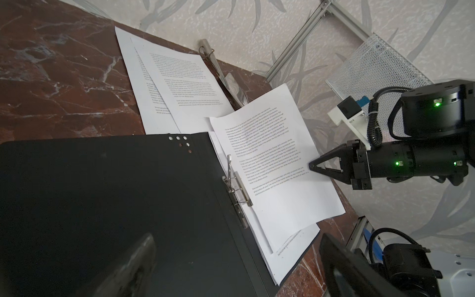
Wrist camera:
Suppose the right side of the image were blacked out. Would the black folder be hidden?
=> no
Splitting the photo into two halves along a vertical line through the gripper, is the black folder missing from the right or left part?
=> right
